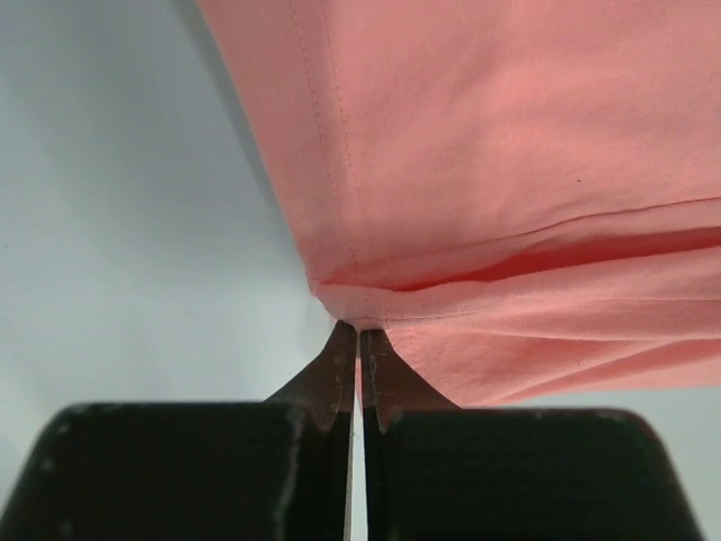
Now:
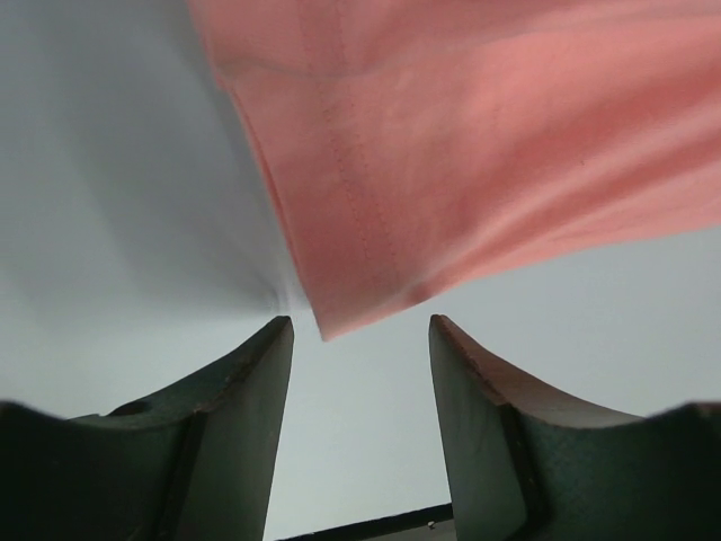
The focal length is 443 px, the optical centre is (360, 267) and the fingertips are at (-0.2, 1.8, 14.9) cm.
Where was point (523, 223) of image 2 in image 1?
[531, 389]
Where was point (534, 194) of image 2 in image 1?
[539, 378]
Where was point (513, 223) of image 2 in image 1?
[523, 390]
